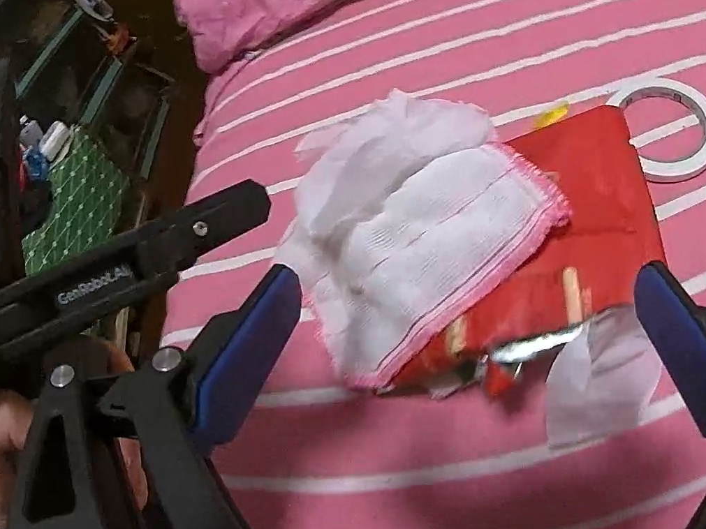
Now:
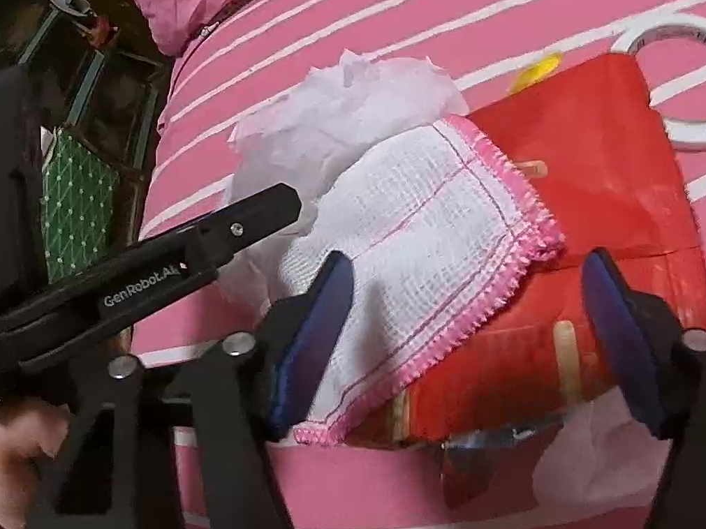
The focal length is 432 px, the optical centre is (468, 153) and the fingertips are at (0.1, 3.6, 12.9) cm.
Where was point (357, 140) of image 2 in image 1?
[424, 154]
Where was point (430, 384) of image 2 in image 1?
[481, 310]
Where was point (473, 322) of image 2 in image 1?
[515, 263]
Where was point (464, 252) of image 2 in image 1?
[509, 221]
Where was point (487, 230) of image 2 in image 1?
[524, 208]
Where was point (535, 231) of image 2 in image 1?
[555, 207]
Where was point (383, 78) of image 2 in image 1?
[435, 112]
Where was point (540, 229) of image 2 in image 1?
[558, 206]
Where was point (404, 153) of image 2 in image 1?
[462, 163]
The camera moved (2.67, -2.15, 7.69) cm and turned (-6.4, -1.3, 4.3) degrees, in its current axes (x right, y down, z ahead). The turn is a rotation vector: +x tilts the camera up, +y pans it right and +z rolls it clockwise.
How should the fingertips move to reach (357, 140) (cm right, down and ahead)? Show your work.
Match in image 1: (424, 154)
Lens distortion: small
Corrected for the turn = (424, 154) rotated by (6.4, 1.3, -4.3) degrees = (432, 109)
Shift in x = 432 - 357 = 75 px
Pixels from centre = 432 - 468 = -36 px
Depth = (focal length × move right - pixels from centre × move ahead) / shift = (432 × 2.67 - (-36) × 7.69) / 75 = (1153.44 - (-276.84)) / 75 = 1430.28 / 75 = 19.1 cm
Right of the camera = (x - centre x) × depth / focal length = (357 - 468) × 19.1 / 432 = -4.9 cm
Down from the camera = (y - centre y) × depth / focal length = (140 - 153) × 19.1 / 432 = -0.6 cm
From the fingertips = (right, down, depth) - fingertips = (-4.9, -0.6, 19.1) - (0.1, 3.6, 12.9) = (-5.0, -4.2, 6.2) cm
Would closing now pinch that exact spot? no
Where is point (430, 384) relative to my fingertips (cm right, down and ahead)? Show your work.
Match in image 1: (481, 310)
Lens distortion: too large to triangulate
Depth by eye ≈ 11.8 cm
Right of the camera ≈ -1.1 cm
Down from the camera ≈ 7.1 cm
From the fingertips = (right, down, depth) - fingertips = (-1.1, 7.1, 11.8) - (0.1, 3.6, 12.9) = (-1.2, 3.5, -1.1) cm
Would closing now pinch that exact spot? no
